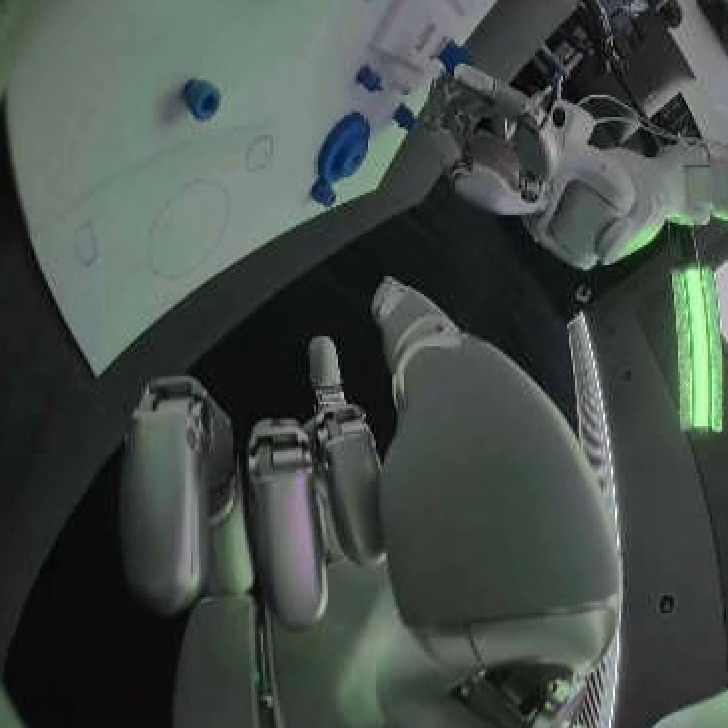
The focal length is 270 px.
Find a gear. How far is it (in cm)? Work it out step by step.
Pixel: (345, 150)
Edges: (318, 201), (361, 116)
Size in the image = √((361 - 318)² + (201 - 116)²) = 95 px
True size ≈ 7.8 cm
Distance from the camera = focal length × true size / size in the image = 270 × 7.8 / 95 = 22.2 cm
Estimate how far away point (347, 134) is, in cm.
18.9
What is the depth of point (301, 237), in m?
0.302
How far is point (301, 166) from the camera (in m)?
0.189
